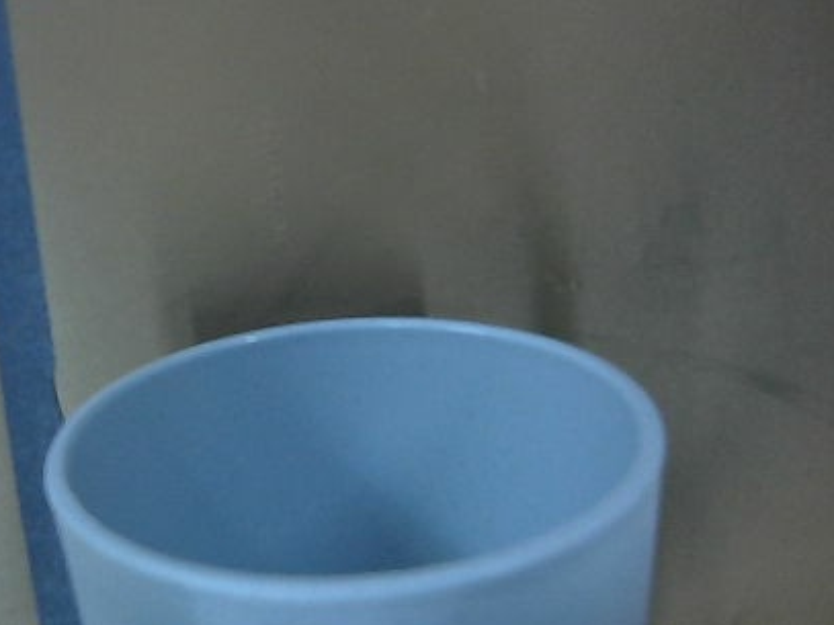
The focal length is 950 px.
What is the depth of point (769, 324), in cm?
16.7
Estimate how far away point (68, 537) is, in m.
0.134
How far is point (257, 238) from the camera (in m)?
0.161
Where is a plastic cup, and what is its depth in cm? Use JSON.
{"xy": [361, 539], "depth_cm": 16.9}
